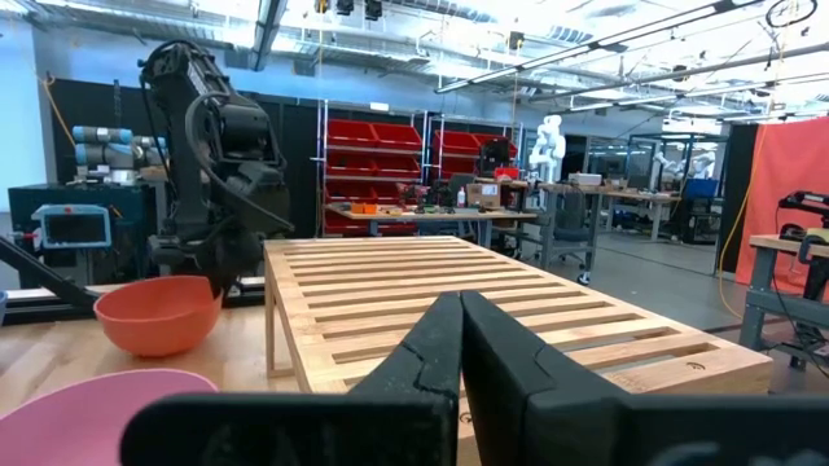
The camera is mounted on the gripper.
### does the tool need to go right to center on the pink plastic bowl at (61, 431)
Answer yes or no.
No.

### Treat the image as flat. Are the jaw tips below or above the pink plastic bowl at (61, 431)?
Above.

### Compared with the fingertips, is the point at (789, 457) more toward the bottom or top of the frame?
Bottom.

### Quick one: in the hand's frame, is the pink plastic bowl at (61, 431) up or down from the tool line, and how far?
20.5 centimeters down.

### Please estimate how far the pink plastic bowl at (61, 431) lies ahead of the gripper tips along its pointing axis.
Approximately 15.6 centimeters.

